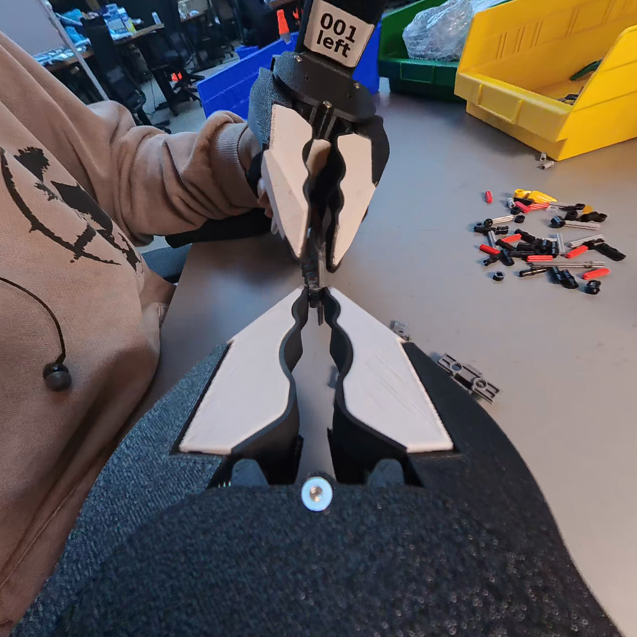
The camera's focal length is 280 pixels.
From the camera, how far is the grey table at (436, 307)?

0.214 m.

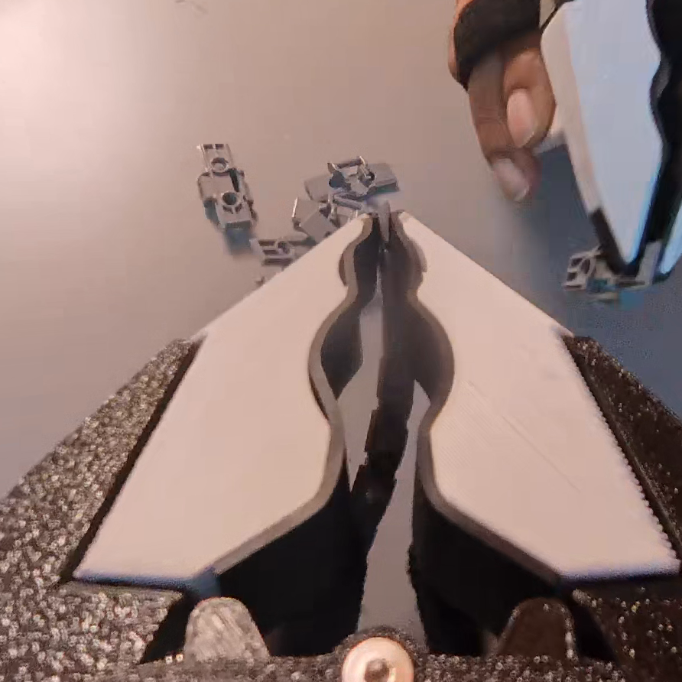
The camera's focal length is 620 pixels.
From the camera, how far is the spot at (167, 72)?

0.248 m.

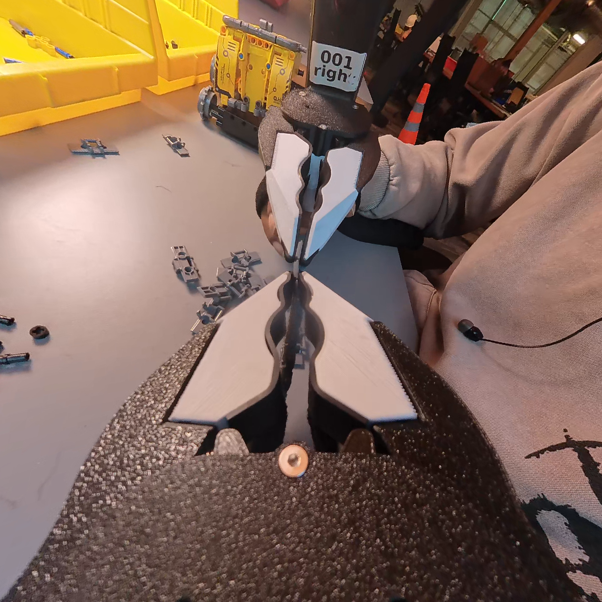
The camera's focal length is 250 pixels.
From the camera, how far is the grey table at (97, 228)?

0.203 m.

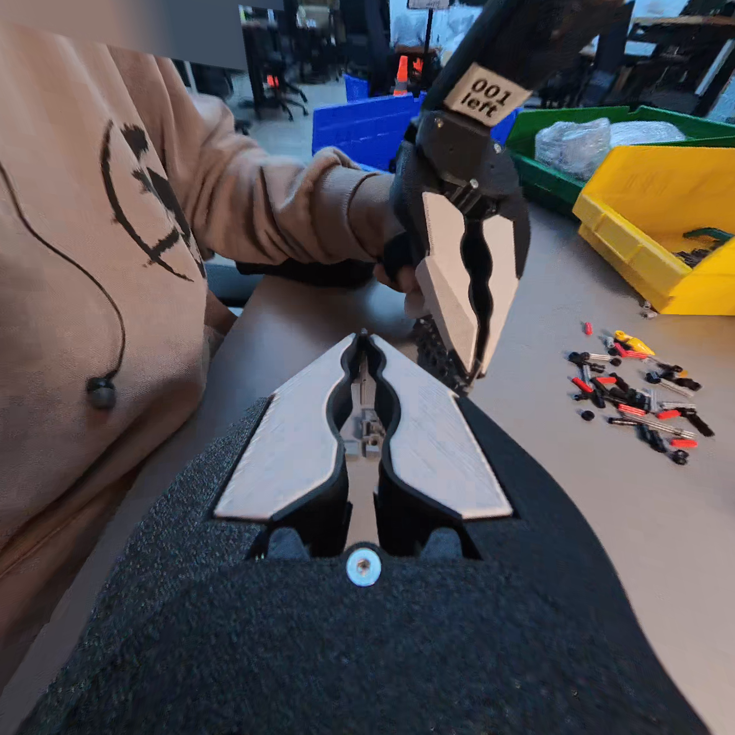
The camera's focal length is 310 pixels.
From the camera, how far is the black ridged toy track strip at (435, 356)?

0.181 m.

